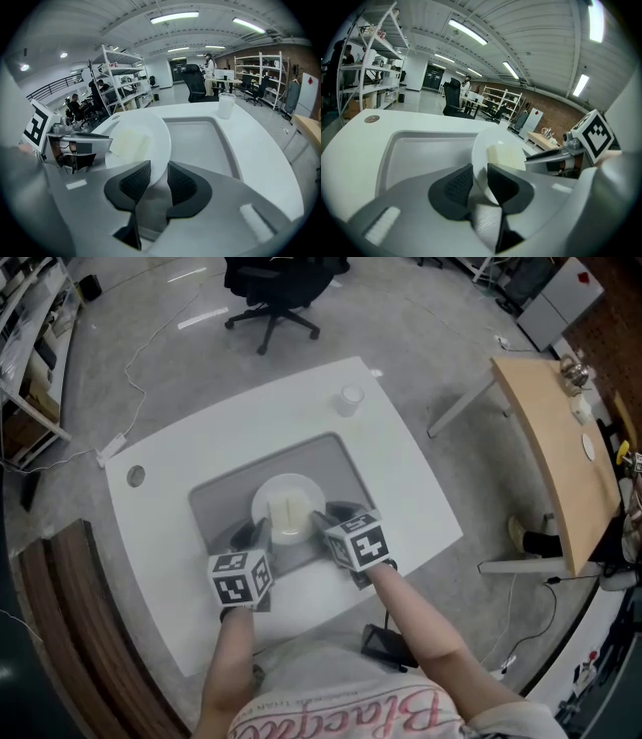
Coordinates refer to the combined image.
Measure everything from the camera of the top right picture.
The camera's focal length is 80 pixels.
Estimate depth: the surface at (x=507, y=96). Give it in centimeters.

Approx. 375.5 cm

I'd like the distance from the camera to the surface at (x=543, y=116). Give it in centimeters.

Approx. 288.0 cm

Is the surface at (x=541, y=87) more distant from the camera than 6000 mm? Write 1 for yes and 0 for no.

0

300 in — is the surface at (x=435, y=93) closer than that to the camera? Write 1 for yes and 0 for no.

1

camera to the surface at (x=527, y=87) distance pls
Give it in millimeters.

Approx. 3059 mm

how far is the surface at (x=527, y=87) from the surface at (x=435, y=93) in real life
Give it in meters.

Approx. 5.960 m

